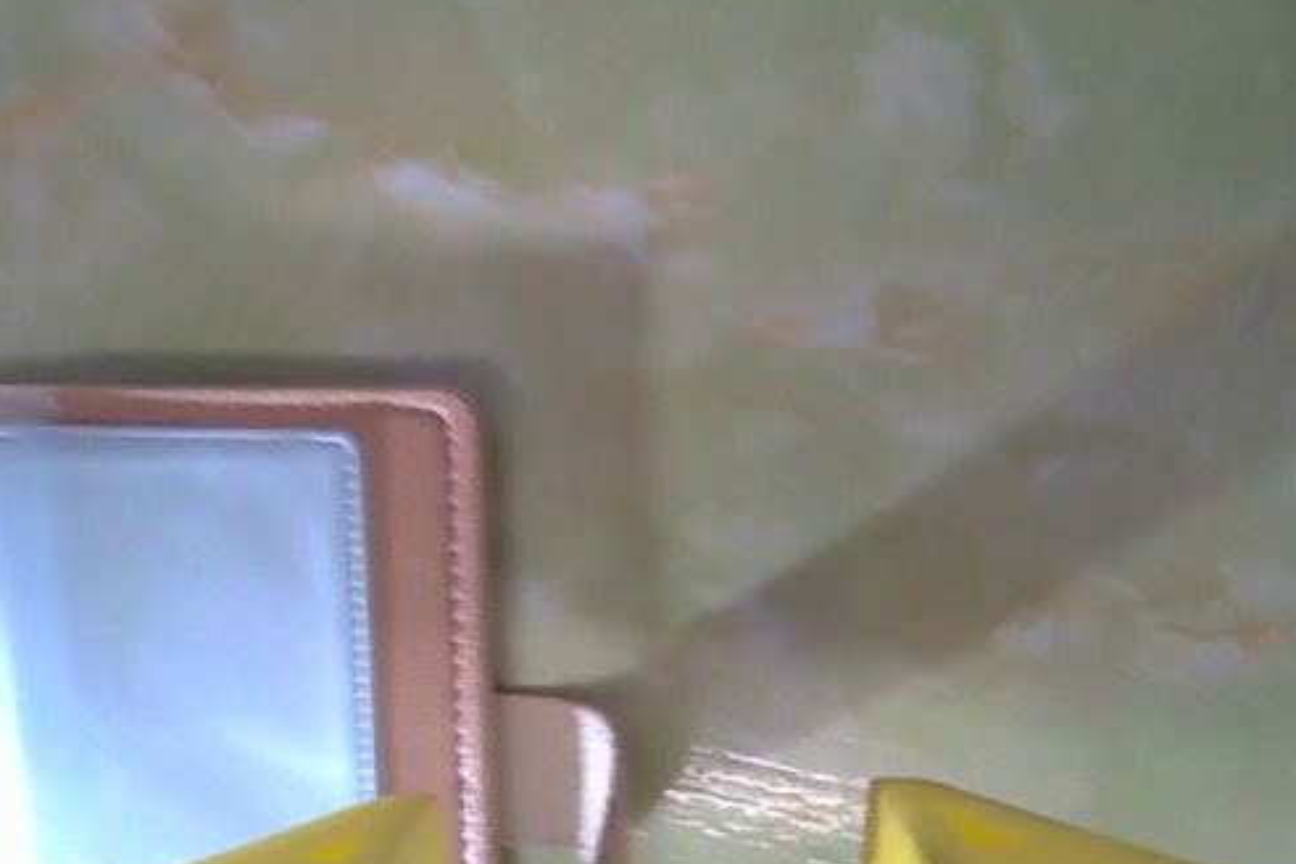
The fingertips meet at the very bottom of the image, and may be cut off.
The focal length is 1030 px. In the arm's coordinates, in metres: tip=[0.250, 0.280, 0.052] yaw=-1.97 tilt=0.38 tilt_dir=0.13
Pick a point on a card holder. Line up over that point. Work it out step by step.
Card holder: at (114, 630)
Spot straight below the gripper: (712, 683)
Offset right in the image ~ -0.079 m
Offset up in the image ~ 0.008 m
Image right, in the arm's axes = (cos(yaw), sin(yaw)) = (cos(-1.97), sin(-1.97)) = (-0.389, -0.921)
Image up, in the arm's axes = (-sin(yaw), cos(yaw)) = (0.921, -0.389)
Move = offset right * image right + offset up * image up = -0.079 * (-0.389, -0.921) + 0.008 * (0.921, -0.389) = (0.038, 0.070) m
Target = tip + move = (0.250, 0.280) + (0.038, 0.070) = (0.288, 0.350) m
Length of the move = sqrt(0.038**2 + 0.070**2) = 0.080 m
Lined up before the move (within 0.02 m)? 0.080 >= 0.02, so no
